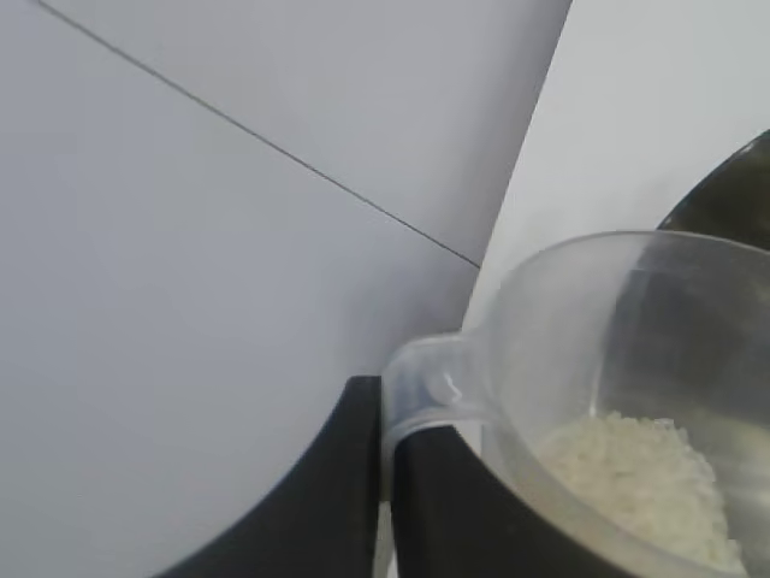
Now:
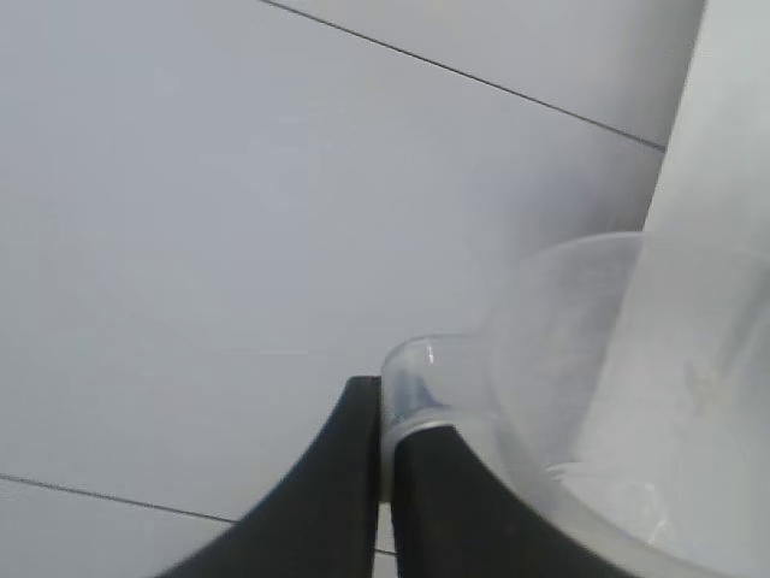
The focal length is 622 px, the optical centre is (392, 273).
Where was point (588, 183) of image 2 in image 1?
[415, 290]
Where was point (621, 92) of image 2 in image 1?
[442, 210]
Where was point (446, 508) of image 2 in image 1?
on the gripper
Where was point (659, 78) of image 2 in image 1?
[474, 202]
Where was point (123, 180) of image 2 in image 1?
out of view
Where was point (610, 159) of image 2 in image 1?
[434, 269]
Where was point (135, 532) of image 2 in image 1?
out of view
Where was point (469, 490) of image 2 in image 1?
on the gripper
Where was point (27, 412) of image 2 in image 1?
out of view
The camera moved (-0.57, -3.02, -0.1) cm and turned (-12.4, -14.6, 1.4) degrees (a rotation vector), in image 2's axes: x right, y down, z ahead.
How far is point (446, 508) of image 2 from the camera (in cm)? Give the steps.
Match in image 1: it moves with the camera, so can't triangulate
Depth by eye ≈ 7.5 cm
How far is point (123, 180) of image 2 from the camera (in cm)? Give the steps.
Match in image 1: out of view, so can't triangulate
Depth by eye ≈ 47.0 cm
